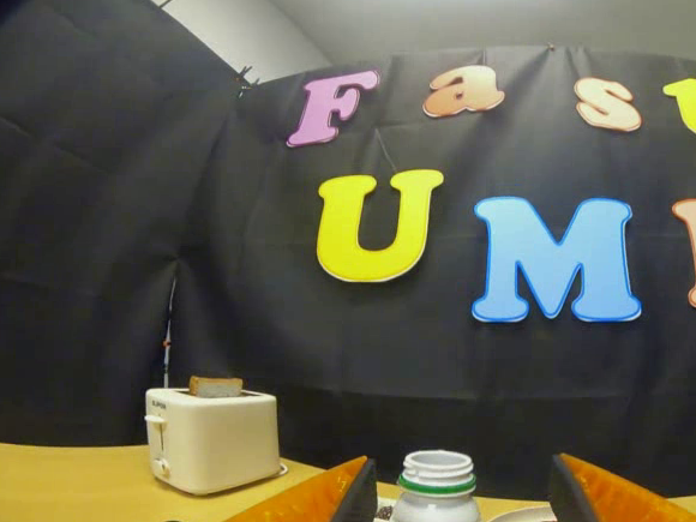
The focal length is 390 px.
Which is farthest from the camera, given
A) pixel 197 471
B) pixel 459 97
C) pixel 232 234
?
pixel 232 234

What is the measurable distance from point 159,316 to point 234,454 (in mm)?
802

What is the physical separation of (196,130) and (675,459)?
1844 millimetres

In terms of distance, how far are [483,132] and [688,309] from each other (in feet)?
2.199

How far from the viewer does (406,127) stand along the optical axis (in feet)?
3.320

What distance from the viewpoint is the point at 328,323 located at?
0.919 m

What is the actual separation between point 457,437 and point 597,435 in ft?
0.913

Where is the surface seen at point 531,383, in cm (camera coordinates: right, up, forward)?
(33.7, -26.6, 65.0)

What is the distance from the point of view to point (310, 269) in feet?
3.282

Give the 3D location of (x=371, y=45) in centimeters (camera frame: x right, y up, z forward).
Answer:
(2.0, 138.8, 191.1)

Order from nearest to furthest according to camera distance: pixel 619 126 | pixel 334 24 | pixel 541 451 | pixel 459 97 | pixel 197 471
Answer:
pixel 197 471
pixel 541 451
pixel 619 126
pixel 459 97
pixel 334 24

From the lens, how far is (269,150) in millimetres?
1267

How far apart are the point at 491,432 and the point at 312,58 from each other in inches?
91.97

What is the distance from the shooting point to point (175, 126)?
1.309 meters

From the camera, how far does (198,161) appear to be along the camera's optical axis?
1411 mm

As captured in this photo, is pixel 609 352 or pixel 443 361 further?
pixel 443 361

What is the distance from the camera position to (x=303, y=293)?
988 millimetres

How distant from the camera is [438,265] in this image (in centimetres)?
82.6

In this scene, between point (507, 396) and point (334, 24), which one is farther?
point (334, 24)

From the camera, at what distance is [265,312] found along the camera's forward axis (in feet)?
3.385

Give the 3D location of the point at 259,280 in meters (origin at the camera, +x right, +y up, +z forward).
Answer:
(-0.248, -0.055, 1.081)

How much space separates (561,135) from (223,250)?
101.1 cm
